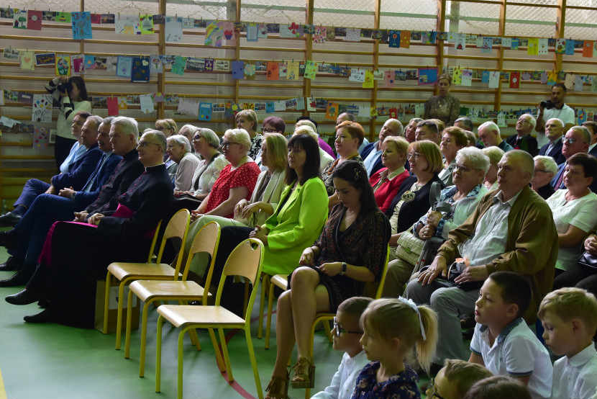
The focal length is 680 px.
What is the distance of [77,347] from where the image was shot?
401 cm

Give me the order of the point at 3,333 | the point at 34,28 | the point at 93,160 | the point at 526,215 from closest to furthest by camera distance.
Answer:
1. the point at 526,215
2. the point at 3,333
3. the point at 93,160
4. the point at 34,28

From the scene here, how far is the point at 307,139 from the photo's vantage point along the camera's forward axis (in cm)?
401

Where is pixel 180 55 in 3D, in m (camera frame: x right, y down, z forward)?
(-1.51, -1.84, 8.63)

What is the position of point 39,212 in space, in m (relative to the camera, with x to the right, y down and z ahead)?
(-2.02, 0.10, 5.24)

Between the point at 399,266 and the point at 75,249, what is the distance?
2086mm

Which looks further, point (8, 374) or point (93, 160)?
point (93, 160)

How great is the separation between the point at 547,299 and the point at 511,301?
0.17 metres

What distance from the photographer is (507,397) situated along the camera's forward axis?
5.50 feet

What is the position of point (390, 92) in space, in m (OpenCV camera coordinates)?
(1.32, -1.53, 9.79)

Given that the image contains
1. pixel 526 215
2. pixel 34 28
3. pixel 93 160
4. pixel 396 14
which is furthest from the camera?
pixel 396 14

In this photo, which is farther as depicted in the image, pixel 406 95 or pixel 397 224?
pixel 406 95

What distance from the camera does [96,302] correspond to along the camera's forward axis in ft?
14.4

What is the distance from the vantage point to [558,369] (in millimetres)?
2441

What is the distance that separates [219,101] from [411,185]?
4.95 metres

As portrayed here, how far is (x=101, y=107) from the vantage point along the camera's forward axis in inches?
328

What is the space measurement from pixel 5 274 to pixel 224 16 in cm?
476

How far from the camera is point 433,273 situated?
3.69 m

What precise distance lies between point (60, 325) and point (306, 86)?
5.57 metres

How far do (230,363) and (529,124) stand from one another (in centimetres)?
534

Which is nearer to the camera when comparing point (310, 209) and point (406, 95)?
point (310, 209)

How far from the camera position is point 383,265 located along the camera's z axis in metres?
3.40

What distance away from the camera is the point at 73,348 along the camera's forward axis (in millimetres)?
3979
